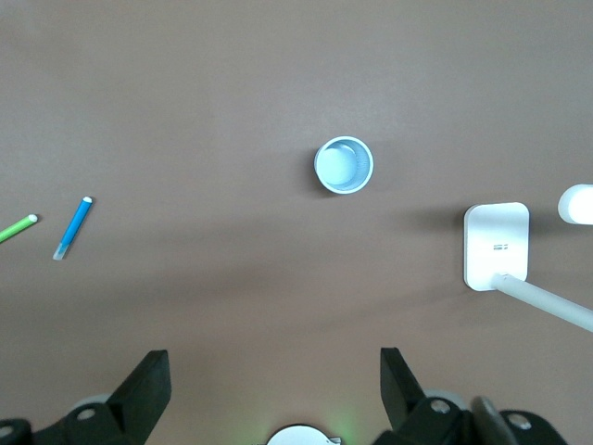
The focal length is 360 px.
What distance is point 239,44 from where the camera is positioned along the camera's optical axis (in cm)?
61.9

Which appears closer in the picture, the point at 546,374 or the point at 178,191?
the point at 178,191

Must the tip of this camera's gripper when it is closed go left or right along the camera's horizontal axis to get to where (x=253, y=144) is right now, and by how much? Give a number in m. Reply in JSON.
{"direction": "left", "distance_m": 0.071}

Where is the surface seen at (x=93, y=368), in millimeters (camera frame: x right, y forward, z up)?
(-413, 712, -290)

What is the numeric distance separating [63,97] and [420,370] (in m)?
0.853

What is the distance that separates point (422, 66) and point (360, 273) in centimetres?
39.4

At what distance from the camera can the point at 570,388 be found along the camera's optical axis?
2.479ft

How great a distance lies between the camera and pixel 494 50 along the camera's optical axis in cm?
63.5

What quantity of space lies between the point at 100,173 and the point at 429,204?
0.611m

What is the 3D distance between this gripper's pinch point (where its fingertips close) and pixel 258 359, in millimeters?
600

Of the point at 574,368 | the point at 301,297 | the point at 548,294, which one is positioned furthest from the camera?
the point at 574,368

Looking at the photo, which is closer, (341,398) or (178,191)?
(178,191)

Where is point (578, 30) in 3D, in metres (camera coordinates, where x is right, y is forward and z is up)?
(0.497, 0.633, 0.344)

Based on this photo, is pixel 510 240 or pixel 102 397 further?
pixel 102 397

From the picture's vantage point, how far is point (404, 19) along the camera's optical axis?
621mm

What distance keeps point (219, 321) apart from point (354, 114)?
0.469 meters

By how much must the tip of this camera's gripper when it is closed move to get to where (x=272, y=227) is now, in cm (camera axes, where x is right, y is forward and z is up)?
(-3.8, 51.2, 5.3)

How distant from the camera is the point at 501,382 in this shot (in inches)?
29.44

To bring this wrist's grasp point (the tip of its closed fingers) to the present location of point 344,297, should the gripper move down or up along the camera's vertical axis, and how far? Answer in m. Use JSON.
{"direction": "down", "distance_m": 0.084}

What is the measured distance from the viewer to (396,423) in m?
0.123

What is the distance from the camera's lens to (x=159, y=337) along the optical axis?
0.706 metres

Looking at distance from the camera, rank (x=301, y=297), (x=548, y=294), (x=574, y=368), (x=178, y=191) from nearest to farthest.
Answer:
(x=548, y=294) < (x=178, y=191) < (x=301, y=297) < (x=574, y=368)

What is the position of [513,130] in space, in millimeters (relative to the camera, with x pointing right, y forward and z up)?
(399, 660, 174)

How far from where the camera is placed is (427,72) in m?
0.637

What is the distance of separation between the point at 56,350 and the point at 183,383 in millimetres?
257

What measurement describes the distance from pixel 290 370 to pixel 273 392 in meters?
0.061

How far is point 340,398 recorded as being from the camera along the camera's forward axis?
0.741m
